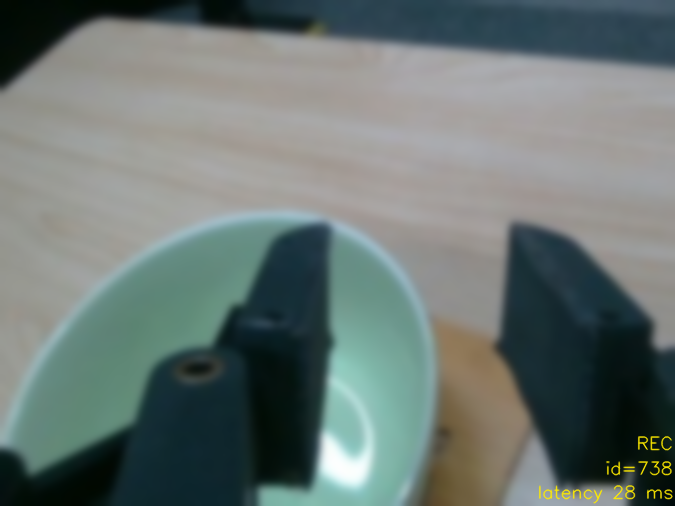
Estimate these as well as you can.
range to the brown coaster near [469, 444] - 19.3 centimetres
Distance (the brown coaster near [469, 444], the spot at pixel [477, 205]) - 10.6 centimetres
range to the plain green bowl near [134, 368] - 20.0 centimetres
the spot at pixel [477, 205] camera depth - 25.6 centimetres
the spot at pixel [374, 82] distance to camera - 33.2 centimetres
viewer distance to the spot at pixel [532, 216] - 24.4 centimetres
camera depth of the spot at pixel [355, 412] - 20.0 centimetres
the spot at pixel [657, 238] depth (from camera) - 22.0 centimetres
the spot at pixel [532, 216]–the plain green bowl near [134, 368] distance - 16.4 centimetres
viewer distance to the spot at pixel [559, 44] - 122.7 centimetres
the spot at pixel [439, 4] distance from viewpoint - 145.6 centimetres
